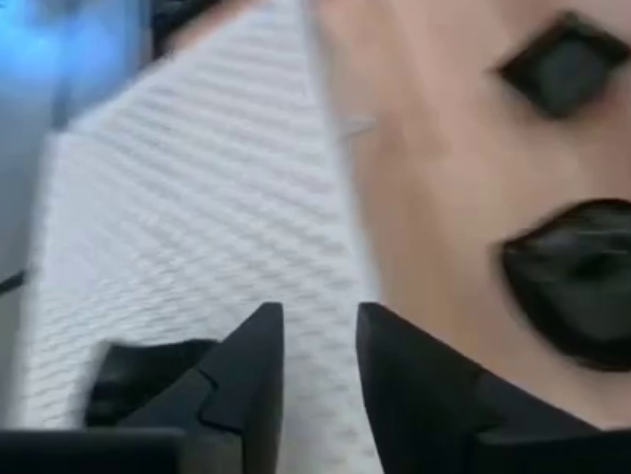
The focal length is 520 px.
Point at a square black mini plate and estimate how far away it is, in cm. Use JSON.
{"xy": [556, 72], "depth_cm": 32.8}
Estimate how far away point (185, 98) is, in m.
0.315
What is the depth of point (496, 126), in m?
0.348
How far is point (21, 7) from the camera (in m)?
3.458
